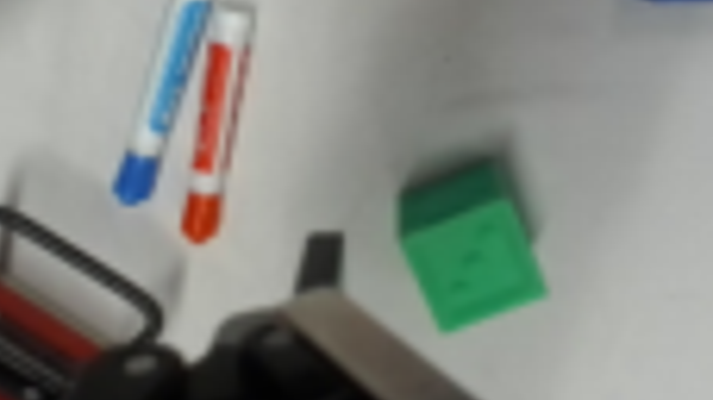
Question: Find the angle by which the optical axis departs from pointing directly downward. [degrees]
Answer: 21

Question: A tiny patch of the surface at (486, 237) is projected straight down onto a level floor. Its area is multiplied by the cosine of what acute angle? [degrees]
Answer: 2

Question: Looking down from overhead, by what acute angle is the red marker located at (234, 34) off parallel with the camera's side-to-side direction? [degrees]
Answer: 78

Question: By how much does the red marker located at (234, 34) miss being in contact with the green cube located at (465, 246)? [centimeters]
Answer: 9

